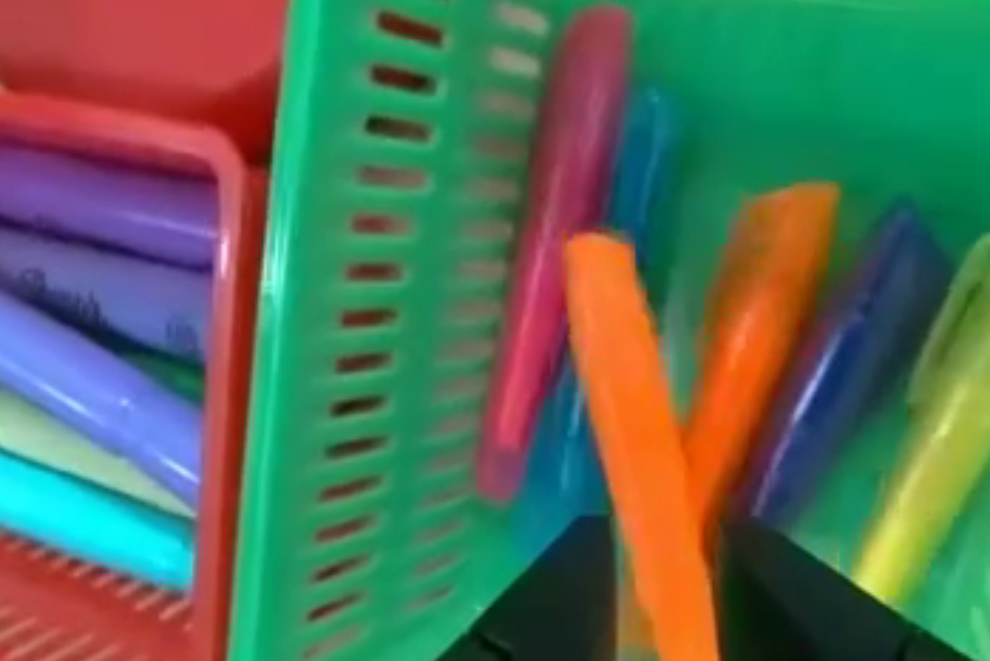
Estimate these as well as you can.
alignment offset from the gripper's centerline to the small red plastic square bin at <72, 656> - 0.115 m to the left and 0.059 m down
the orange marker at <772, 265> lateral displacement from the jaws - 0.018 m to the right
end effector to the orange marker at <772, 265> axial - 0.042 m
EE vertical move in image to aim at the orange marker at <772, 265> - Up
